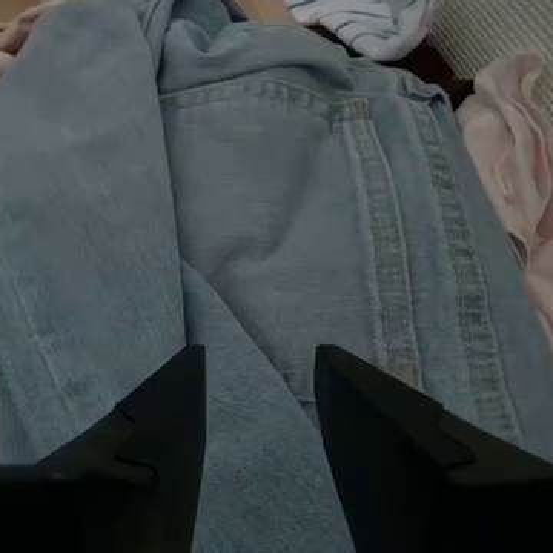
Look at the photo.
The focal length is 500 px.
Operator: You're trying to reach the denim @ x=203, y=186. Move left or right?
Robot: left
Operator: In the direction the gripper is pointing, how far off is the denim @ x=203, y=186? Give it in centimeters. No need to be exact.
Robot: 11
